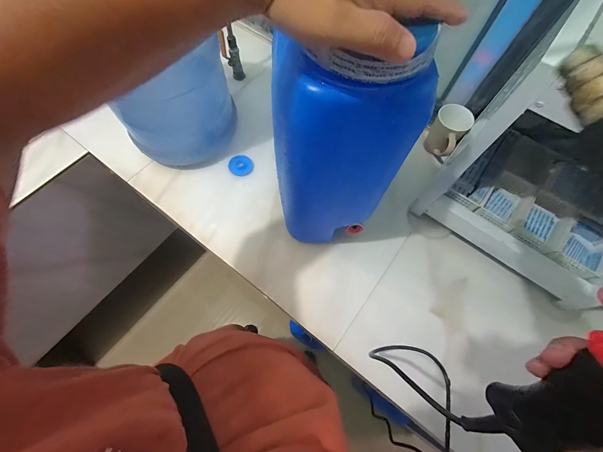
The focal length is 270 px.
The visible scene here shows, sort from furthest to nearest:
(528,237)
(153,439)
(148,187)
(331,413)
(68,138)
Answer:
(68,138) > (148,187) > (528,237) > (331,413) > (153,439)

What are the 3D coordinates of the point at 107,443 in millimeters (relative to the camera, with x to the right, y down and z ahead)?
(-122, 138, 169)

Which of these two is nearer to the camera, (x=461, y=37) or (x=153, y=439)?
(x=153, y=439)

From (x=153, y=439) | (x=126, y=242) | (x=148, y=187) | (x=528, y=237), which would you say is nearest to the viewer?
(x=153, y=439)

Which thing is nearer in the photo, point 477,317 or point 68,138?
point 477,317

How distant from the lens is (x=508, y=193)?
22.75 inches

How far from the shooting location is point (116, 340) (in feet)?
3.97

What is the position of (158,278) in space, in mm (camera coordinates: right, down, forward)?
(-654, 241, 1225)

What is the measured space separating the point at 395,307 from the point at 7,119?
57.5cm

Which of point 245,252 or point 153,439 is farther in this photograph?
point 245,252

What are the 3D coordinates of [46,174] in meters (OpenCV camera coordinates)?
(-0.628, -0.128, 0.660)

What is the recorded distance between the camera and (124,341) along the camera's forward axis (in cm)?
124.9

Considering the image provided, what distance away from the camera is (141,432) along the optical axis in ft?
0.61

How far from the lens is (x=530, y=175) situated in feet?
1.94

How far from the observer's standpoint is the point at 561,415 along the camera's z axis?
19.2 centimetres

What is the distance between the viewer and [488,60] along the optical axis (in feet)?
1.78

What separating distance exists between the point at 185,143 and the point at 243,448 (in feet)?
1.98

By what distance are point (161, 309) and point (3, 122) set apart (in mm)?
1391

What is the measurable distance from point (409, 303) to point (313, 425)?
0.979 feet

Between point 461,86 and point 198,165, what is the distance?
653 mm

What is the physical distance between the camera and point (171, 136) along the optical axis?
0.62 meters

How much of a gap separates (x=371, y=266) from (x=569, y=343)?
379 millimetres

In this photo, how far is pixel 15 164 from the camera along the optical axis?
18.6 centimetres
